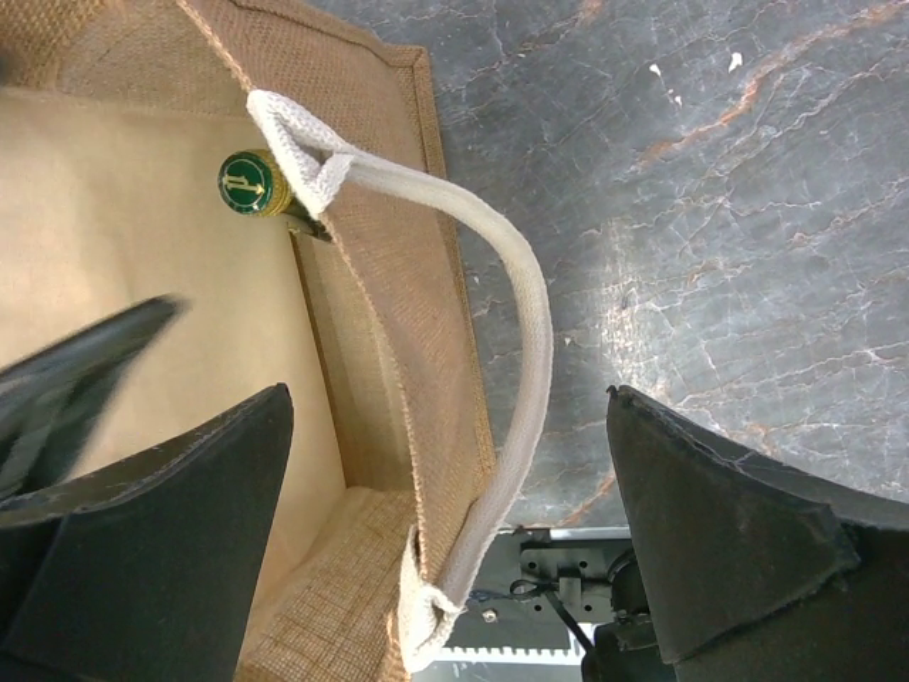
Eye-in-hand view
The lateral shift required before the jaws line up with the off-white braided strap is 0.6 centimetres left.
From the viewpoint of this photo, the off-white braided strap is 16.3 centimetres away.
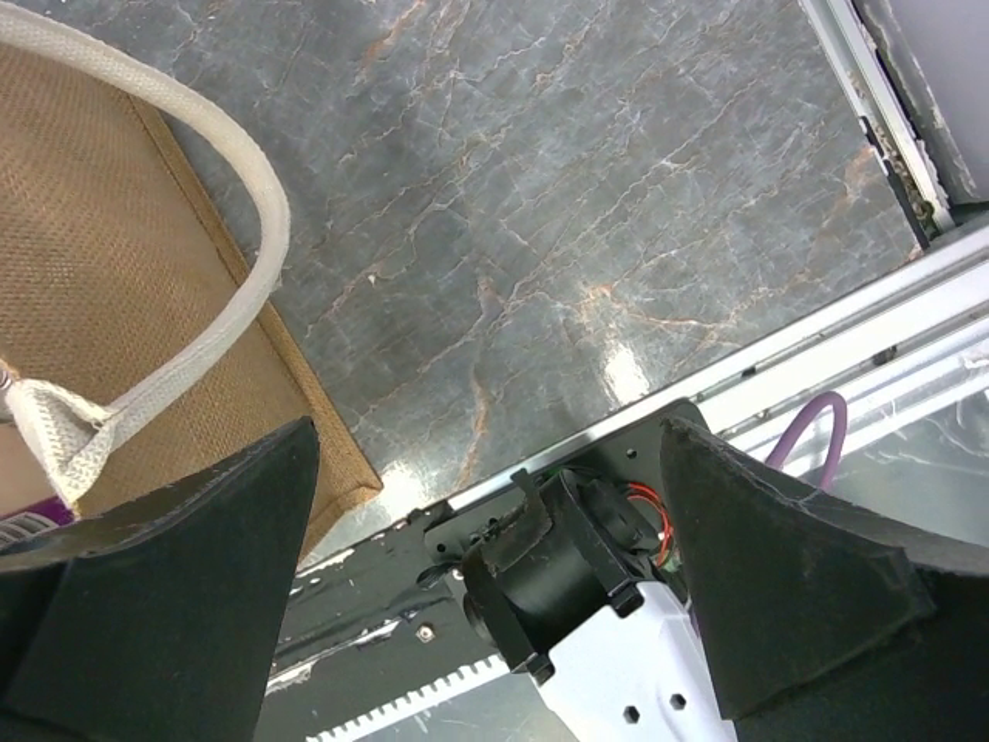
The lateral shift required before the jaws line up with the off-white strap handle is 11.9 centimetres left.
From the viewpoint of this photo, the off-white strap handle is 17.0 centimetres away.
